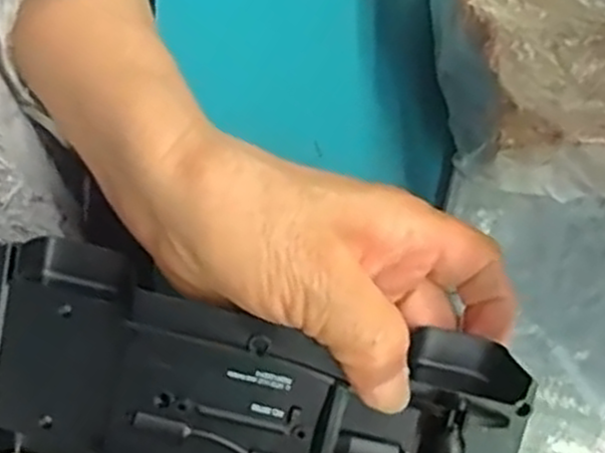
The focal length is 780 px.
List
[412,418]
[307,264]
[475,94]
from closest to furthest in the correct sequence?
[307,264], [412,418], [475,94]

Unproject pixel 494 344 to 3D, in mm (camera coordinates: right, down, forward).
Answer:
(65, 40, 258)

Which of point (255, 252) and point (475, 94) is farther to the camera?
point (475, 94)

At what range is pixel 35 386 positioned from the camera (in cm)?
25.7

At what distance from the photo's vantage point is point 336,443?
0.806 ft

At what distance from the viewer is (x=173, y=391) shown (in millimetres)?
247

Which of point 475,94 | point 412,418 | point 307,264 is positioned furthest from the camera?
point 475,94

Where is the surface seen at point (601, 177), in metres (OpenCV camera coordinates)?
(0.105, -0.017, 0.272)

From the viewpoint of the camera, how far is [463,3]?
0.265 meters

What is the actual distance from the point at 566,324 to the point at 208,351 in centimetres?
13.7

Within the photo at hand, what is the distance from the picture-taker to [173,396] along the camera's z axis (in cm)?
24.8

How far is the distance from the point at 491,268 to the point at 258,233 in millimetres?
83

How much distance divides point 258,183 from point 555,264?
13.0 cm

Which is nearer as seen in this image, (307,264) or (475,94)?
(307,264)

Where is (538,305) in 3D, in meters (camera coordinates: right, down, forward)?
(0.090, 0.030, 0.291)

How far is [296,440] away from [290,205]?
0.078 m

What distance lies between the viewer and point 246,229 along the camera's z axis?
22.5cm

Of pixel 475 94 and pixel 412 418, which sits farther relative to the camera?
pixel 475 94

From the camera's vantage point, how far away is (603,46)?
25.8 cm

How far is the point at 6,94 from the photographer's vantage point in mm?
297

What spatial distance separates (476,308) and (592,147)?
65mm

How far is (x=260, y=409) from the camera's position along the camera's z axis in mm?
247

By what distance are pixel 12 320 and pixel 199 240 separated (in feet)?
0.239
